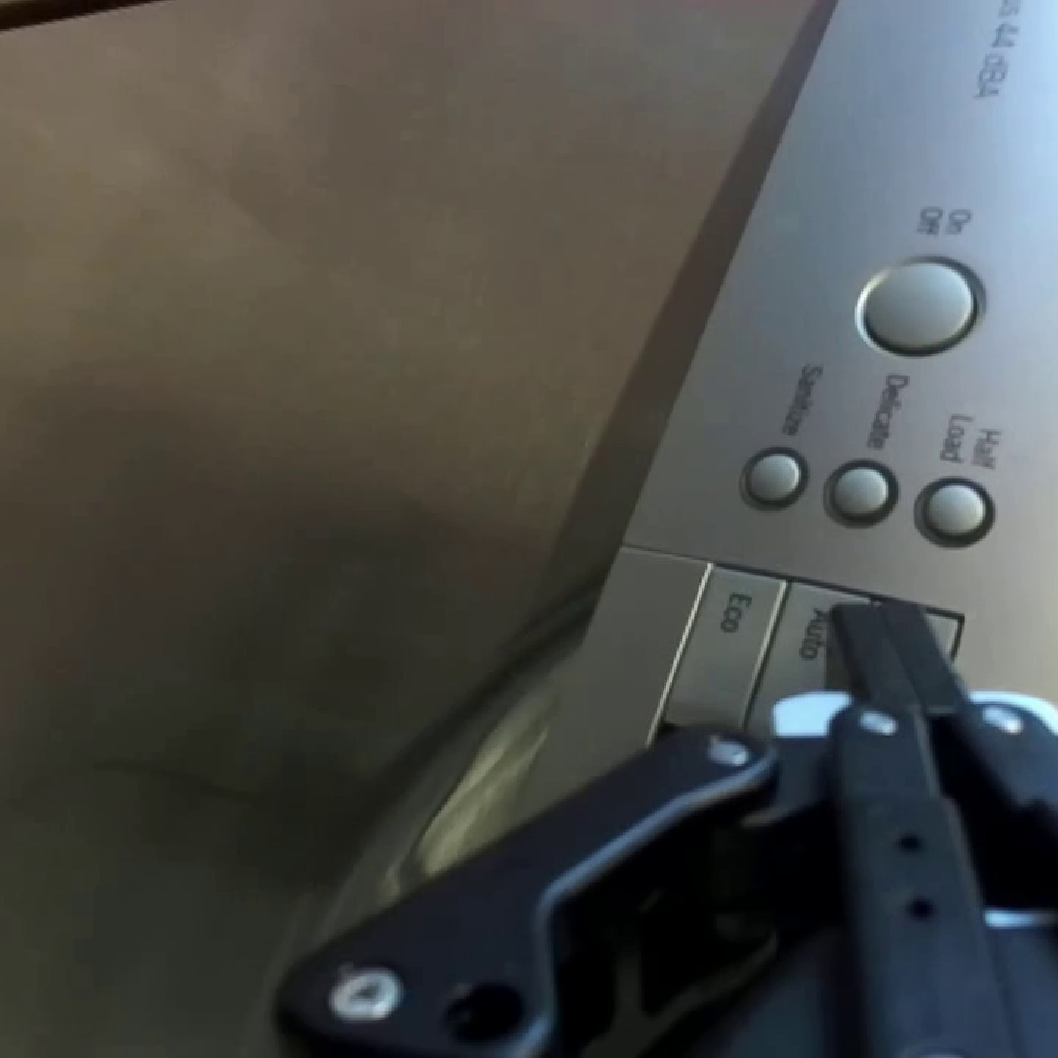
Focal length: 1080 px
Does a 1 cm opening suffice to grasp the large round button @ (920, 299) across its width? Answer: no
how far away is the large round button @ (920, 299) from the camera in this shot
(Unit: cm) Answer: 20.9
